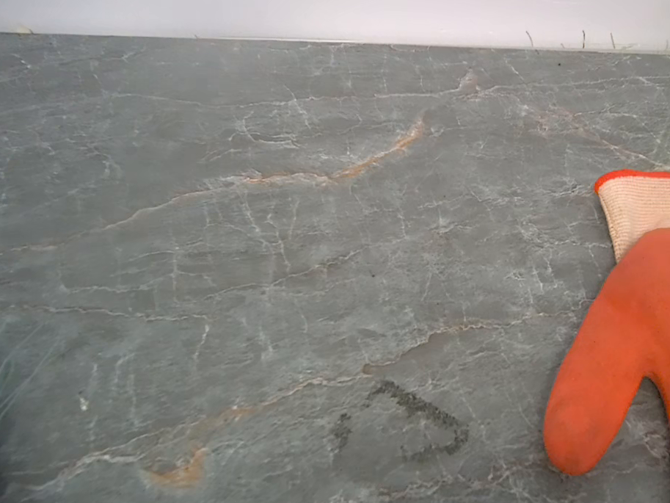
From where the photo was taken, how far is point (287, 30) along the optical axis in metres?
0.433

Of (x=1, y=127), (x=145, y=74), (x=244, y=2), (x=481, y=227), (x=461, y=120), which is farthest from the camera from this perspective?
(x=244, y=2)

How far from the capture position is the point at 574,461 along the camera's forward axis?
151mm

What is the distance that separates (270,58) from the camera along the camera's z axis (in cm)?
38.7

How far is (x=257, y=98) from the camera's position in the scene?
35.0 centimetres

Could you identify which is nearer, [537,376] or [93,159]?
[537,376]

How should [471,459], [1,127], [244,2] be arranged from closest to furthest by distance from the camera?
[471,459] < [1,127] < [244,2]

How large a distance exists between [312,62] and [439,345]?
244mm

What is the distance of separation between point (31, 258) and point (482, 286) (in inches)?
7.95

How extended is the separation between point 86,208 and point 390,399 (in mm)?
183

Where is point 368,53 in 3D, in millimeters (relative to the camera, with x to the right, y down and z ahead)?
(29, -137, 384)

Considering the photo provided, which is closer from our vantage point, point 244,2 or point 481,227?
point 481,227

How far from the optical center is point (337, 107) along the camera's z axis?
336 millimetres

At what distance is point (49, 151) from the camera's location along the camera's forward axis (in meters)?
0.327

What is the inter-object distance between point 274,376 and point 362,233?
0.081 m

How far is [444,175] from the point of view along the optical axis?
0.280 m

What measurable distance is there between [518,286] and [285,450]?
0.118 metres

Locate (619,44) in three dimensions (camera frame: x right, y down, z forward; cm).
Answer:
(25.4, -17.8, 40.3)

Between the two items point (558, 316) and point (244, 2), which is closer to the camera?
point (558, 316)

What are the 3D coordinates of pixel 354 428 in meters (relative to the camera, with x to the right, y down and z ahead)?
(0.008, 0.062, 0.187)

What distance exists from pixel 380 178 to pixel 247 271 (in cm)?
8.7

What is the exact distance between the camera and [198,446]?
0.638 feet

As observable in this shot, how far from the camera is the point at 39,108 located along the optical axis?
35.9 cm
